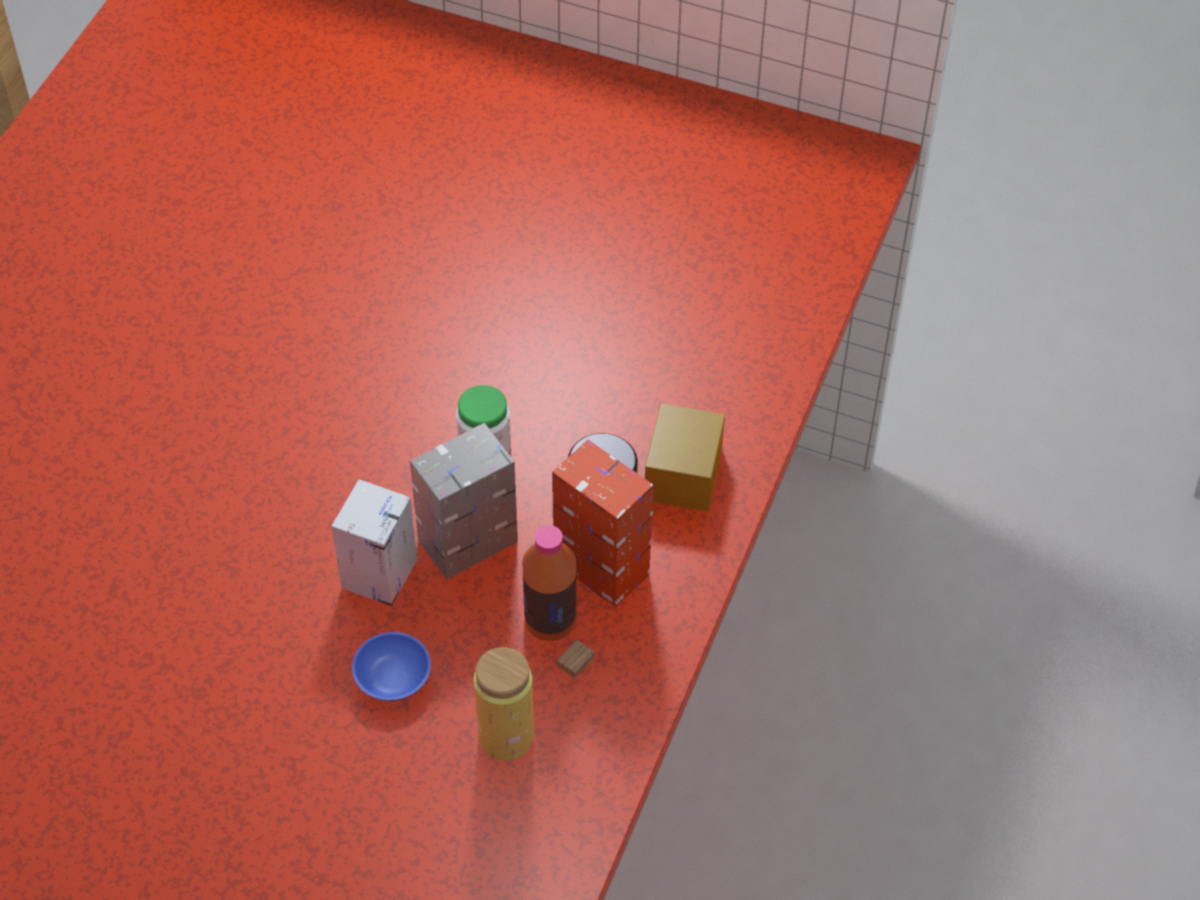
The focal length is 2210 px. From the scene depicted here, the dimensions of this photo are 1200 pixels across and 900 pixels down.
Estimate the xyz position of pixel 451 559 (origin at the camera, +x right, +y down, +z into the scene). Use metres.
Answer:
(-0.171, 0.126, 2.555)

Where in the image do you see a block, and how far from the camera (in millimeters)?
(575, 659), 2502 millimeters

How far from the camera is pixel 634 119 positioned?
9.933 feet

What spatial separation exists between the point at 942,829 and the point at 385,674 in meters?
1.085

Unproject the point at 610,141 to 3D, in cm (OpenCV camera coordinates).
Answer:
(1.4, -41.9, 300.3)

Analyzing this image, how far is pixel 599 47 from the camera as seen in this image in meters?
3.092

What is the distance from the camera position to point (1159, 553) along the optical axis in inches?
138.66

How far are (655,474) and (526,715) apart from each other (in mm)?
369

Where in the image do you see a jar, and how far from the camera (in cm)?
(504, 704), 233.6 cm

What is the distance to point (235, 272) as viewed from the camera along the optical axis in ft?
9.383

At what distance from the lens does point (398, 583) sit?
2557mm

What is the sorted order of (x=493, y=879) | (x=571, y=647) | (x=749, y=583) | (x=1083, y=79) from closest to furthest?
(x=493, y=879), (x=571, y=647), (x=749, y=583), (x=1083, y=79)

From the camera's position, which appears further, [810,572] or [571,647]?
[810,572]

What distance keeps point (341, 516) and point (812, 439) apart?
129.3 centimetres

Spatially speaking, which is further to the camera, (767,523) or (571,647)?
(767,523)

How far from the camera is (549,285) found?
9.351ft

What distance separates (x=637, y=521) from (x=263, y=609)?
453 mm

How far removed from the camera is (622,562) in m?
2.498

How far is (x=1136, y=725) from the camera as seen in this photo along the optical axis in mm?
3337
